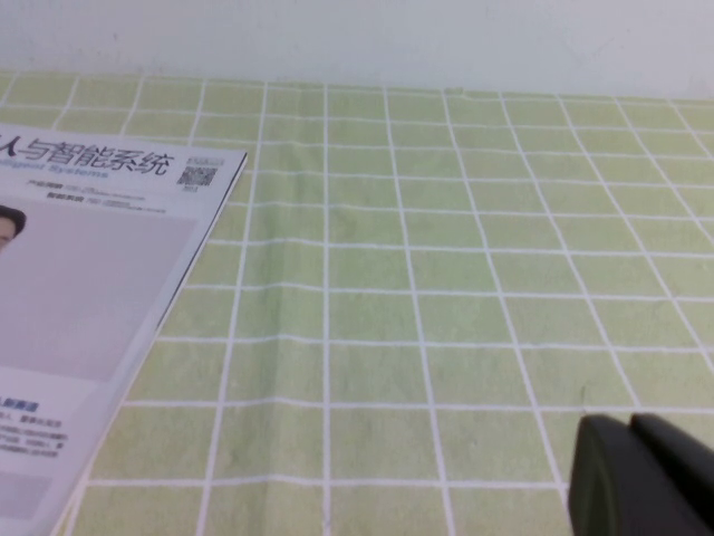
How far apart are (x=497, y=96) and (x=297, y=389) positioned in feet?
1.20

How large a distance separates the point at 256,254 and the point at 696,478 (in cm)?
32.1

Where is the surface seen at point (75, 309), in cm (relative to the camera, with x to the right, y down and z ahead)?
(-13.9, 1.2, 34.0)

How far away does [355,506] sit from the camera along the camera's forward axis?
26.7 cm

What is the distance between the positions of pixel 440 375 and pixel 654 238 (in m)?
0.19

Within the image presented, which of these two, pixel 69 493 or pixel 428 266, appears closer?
pixel 69 493

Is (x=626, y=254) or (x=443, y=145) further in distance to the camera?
(x=443, y=145)

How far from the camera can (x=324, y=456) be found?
11.17 inches

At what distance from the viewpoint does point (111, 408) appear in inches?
11.63

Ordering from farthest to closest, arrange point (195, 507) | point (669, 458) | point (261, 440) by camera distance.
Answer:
point (261, 440) > point (195, 507) > point (669, 458)

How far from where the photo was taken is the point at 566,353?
1.118ft

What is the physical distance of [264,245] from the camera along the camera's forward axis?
0.40 meters

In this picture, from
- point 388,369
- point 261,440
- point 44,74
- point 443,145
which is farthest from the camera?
point 44,74

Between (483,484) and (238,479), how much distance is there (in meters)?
0.10

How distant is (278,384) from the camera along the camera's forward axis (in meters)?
0.31

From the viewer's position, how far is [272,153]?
477 millimetres

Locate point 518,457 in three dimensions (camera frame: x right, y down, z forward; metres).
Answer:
(0.072, 0.074, 0.290)

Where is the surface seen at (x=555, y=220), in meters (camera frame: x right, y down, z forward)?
(0.131, -0.042, 0.433)

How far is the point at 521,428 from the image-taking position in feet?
0.99

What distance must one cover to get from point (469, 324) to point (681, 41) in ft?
1.22

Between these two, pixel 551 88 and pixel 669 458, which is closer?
pixel 669 458

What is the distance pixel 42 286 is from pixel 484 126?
0.34 metres

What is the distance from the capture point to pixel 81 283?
1.169 feet
